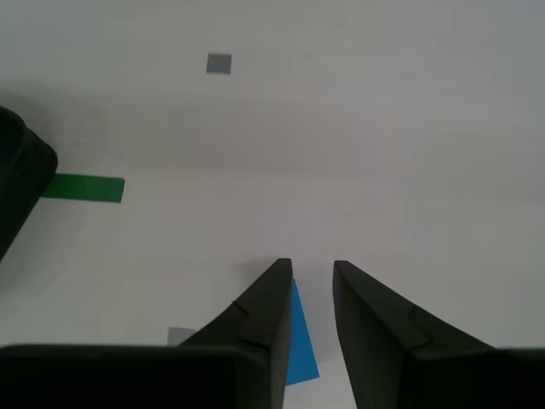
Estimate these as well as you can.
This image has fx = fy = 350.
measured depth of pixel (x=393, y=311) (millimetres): 69
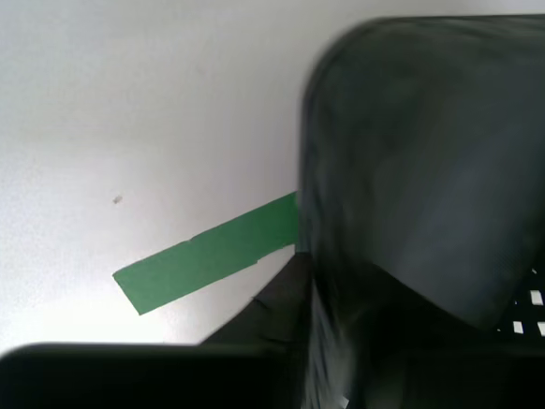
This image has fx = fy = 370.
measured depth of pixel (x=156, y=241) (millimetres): 169
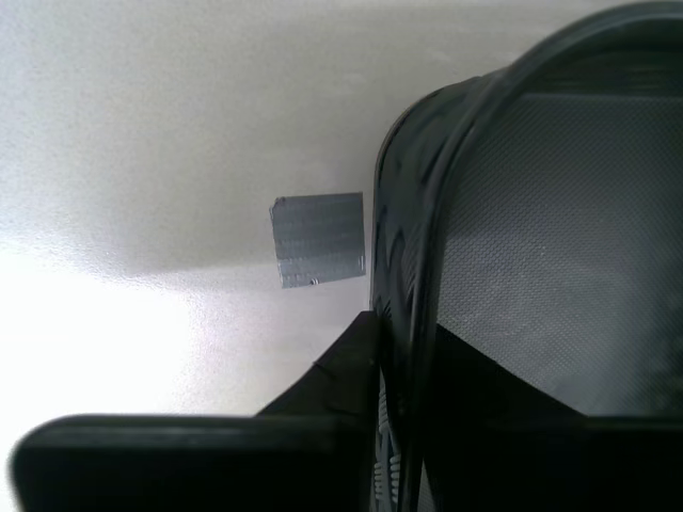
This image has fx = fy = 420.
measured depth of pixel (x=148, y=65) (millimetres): 94
